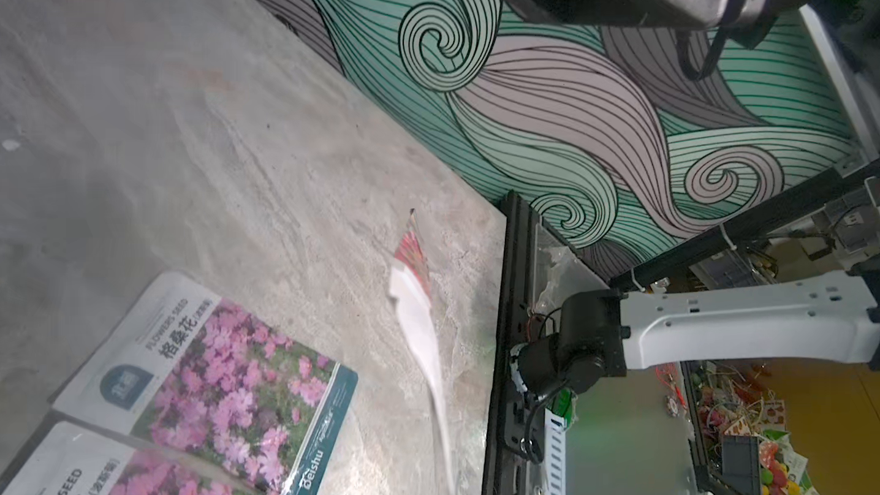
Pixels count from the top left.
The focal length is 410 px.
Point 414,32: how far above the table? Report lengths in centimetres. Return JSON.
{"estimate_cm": 6.7}
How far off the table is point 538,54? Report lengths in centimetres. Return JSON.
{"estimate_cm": 15.9}
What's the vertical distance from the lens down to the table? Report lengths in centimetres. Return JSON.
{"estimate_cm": 33.3}
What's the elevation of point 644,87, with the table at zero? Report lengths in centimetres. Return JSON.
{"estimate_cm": 22.9}
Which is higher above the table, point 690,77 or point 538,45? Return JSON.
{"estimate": "point 690,77"}
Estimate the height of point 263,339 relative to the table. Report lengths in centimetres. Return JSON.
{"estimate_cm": 0.0}
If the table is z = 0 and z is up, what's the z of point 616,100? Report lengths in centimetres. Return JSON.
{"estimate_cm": 19.4}
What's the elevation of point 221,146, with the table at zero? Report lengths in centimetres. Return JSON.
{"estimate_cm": 0.0}
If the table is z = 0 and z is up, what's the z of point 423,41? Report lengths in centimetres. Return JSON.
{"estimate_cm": 6.7}
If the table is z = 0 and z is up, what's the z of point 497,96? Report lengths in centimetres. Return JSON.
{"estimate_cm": 8.4}
